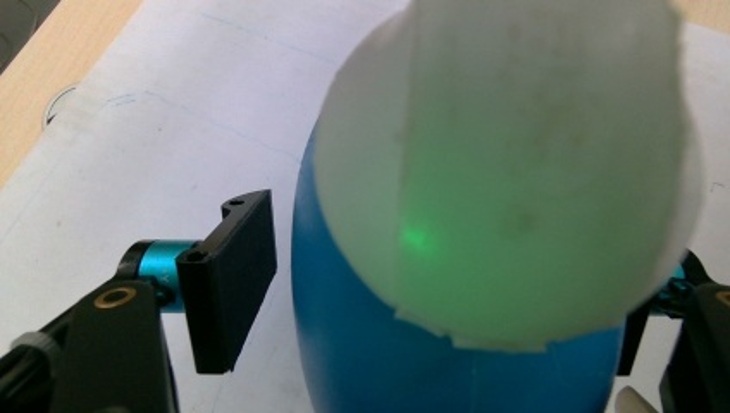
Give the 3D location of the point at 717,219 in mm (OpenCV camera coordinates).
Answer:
(200, 7, 211)

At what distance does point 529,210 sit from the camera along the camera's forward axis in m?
0.069

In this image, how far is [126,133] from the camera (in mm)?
254

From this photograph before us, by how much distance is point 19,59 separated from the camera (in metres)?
0.304

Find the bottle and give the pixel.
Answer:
[414,343]

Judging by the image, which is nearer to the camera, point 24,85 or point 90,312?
point 90,312

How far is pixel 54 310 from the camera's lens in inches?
8.86

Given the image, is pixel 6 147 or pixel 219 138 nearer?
pixel 219 138

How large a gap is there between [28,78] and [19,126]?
0.043 meters

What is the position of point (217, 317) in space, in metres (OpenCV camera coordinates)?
(-0.030, 0.023, 0.076)

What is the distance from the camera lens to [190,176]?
0.242 meters

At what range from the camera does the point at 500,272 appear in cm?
6.7

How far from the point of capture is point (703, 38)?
9.45 inches

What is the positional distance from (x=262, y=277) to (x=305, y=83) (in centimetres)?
18.1

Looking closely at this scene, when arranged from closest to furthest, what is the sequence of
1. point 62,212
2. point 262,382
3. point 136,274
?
1. point 136,274
2. point 262,382
3. point 62,212

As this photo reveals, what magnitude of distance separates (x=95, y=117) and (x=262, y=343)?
0.197 m

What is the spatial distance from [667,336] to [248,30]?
0.321m

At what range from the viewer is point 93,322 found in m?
0.060
